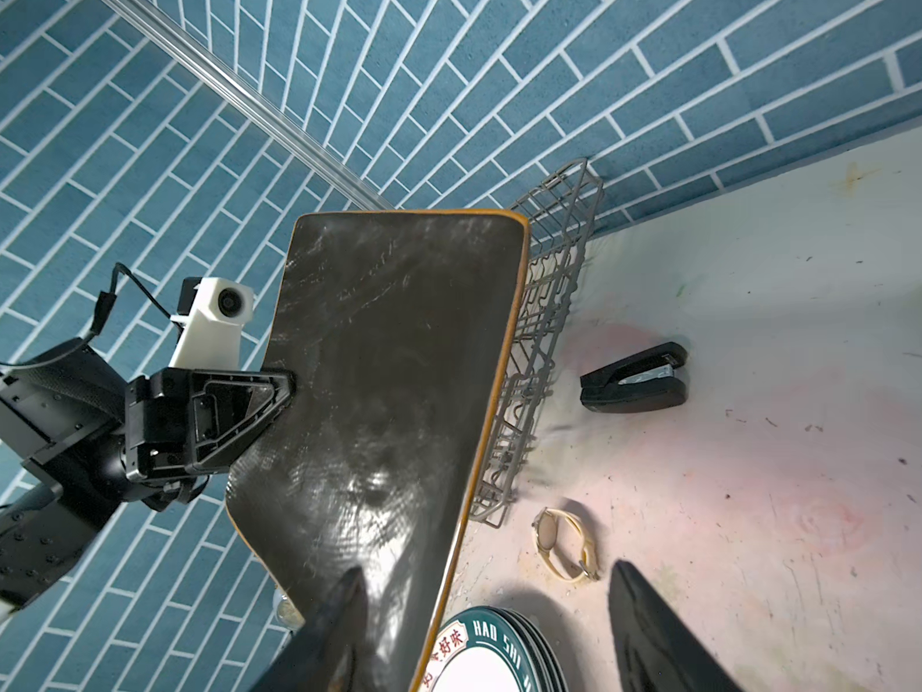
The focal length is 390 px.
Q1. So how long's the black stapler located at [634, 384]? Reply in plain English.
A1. Measured end to end, the black stapler located at [634, 384] is approximately 90 millimeters.

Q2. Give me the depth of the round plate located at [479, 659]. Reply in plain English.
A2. The camera sees the round plate located at [479, 659] at a depth of 339 millimeters.

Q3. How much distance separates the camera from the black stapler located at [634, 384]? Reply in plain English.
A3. The range from the camera to the black stapler located at [634, 384] is 362 millimeters.

